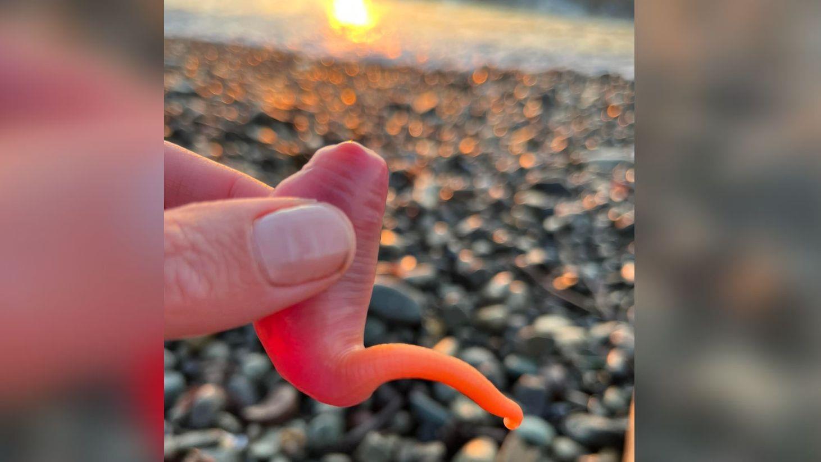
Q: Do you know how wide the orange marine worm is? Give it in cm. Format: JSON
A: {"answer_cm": 1.7}
